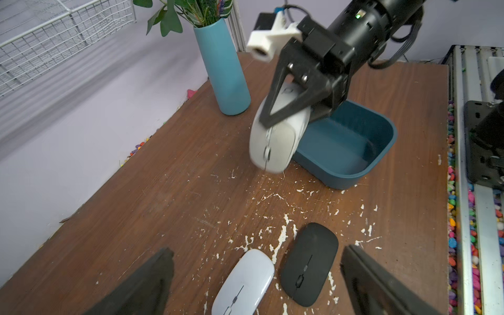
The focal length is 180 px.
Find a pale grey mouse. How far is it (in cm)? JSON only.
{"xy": [272, 147], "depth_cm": 19.9}
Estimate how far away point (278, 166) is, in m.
0.209
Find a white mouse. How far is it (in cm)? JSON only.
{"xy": [243, 283], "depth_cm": 26.4}
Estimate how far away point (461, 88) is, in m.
0.417
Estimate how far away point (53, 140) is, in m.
0.402
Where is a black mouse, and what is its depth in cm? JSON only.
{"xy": [309, 264], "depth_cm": 26.1}
